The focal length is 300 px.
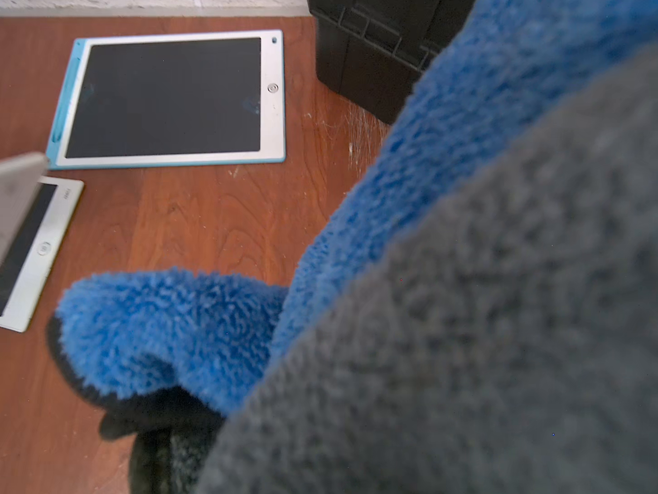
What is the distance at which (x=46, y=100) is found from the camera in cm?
33.3

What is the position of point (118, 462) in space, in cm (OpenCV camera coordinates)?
(-18.2, 17.3, 24.7)

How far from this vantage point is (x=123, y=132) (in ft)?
1.082

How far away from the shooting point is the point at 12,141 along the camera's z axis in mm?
312

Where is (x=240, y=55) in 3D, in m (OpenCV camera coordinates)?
(-0.116, -0.232, 0.379)

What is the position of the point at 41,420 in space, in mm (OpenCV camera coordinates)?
(-258, 145, 247)

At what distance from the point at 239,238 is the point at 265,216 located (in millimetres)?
36

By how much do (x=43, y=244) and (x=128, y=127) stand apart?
15.1cm

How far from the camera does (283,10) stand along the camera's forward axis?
1.339ft

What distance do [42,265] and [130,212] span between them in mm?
98

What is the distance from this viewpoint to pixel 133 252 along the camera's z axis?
29.7 centimetres

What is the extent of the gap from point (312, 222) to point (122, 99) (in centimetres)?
27.6

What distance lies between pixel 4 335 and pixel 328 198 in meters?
0.347

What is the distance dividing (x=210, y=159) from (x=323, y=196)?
13.5 centimetres

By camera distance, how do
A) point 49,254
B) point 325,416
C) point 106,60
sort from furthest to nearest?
point 106,60, point 49,254, point 325,416

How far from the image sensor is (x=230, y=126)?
0.348 metres

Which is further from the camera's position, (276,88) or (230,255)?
(276,88)

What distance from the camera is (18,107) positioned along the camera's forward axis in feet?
1.069

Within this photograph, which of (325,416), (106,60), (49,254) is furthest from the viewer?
(106,60)

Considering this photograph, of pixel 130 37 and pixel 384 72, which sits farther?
pixel 130 37

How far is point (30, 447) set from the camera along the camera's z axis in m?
0.241

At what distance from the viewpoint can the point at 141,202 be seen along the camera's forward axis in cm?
31.2

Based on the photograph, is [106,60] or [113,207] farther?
[106,60]
